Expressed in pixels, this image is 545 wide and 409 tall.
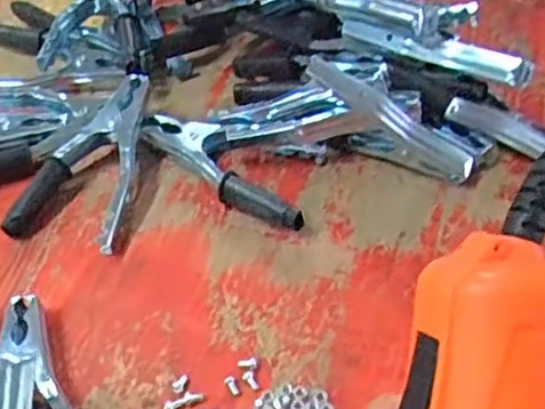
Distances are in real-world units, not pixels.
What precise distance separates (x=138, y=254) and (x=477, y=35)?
0.358 meters

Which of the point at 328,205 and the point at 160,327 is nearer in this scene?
the point at 160,327

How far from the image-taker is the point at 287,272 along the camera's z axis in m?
0.458

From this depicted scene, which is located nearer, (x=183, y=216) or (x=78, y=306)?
(x=78, y=306)

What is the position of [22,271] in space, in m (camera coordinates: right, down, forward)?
(-0.165, 0.044, 0.458)

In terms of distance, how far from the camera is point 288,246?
1.551 ft

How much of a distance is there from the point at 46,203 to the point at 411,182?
0.850ft

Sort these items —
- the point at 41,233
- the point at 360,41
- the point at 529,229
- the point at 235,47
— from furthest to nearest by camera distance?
the point at 235,47 > the point at 360,41 > the point at 41,233 > the point at 529,229

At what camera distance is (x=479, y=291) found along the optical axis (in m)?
0.181

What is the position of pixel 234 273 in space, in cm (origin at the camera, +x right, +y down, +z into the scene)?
(-2.5, 4.5, 45.7)

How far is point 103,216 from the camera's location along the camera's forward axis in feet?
1.584

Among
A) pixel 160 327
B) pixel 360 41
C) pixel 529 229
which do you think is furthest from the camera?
pixel 360 41

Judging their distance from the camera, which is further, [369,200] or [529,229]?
[369,200]

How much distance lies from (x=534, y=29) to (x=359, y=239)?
28.8 cm

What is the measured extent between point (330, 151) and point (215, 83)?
0.120 meters

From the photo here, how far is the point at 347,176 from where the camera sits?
0.510 m

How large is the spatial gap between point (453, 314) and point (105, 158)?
15.48 inches

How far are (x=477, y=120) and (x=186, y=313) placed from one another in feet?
0.822

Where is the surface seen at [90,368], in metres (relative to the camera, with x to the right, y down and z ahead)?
(-0.108, 0.098, 0.414)

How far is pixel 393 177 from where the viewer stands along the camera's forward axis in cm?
51.1

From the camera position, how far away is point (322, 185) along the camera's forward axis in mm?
502

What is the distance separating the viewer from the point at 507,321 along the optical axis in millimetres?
177

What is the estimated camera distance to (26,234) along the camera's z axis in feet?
1.558
